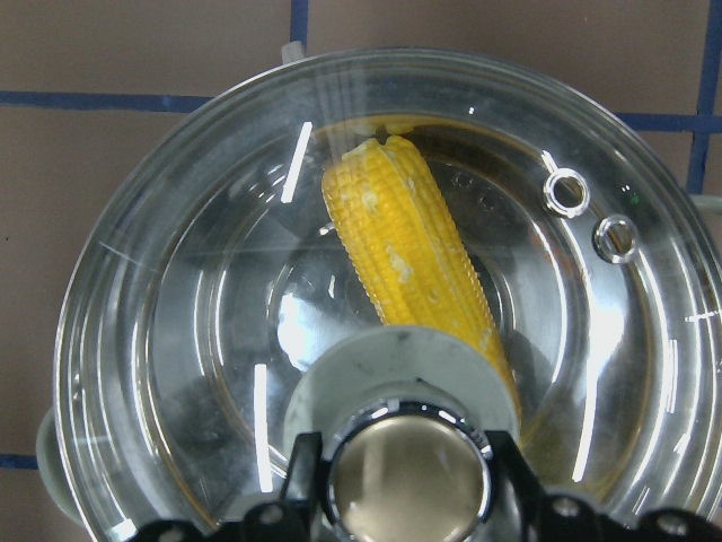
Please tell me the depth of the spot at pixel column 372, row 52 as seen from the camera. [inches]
Depth: 7.3 inches.

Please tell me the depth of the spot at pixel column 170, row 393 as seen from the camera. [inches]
Depth: 9.2 inches.

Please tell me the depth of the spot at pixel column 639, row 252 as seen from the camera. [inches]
Depth: 7.9 inches.

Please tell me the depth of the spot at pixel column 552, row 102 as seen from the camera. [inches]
Depth: 7.2 inches.

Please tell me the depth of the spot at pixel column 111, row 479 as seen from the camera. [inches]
Depth: 7.9 inches.

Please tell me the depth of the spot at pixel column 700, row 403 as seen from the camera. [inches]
Depth: 7.8 inches.

